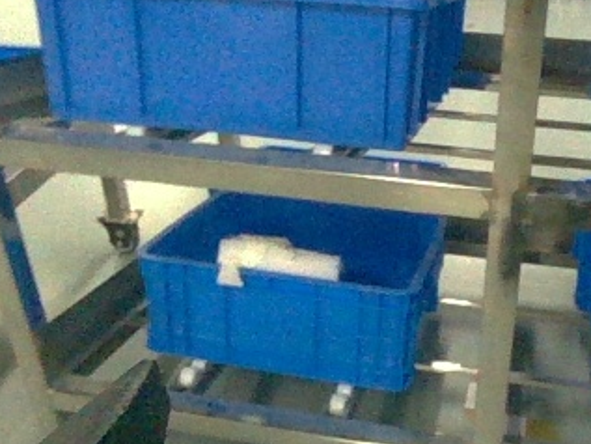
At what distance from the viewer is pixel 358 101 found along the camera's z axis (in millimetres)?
843

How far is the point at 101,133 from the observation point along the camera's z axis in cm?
95.9

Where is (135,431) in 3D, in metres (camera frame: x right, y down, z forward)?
(-0.019, 0.025, 0.094)

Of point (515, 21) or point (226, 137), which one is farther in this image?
point (226, 137)

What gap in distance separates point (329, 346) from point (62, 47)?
0.536 metres

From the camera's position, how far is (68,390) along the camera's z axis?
1.179m

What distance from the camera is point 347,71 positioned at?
0.832m

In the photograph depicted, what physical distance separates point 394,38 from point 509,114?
158 mm

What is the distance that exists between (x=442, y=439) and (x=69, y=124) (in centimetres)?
64.1

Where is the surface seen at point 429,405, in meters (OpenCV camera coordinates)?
(0.224, 0.308, 1.252)

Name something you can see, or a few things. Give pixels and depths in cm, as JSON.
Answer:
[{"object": "shelf", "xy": [521, 107], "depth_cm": 71.6}]

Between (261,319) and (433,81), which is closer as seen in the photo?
(433,81)

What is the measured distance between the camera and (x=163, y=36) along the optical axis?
0.892m

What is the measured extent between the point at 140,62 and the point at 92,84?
0.075 m

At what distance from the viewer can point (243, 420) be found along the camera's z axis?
3.592ft

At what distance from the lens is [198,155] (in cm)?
88.0

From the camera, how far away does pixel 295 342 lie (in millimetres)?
1135

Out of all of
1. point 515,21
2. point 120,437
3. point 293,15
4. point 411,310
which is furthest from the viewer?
point 411,310
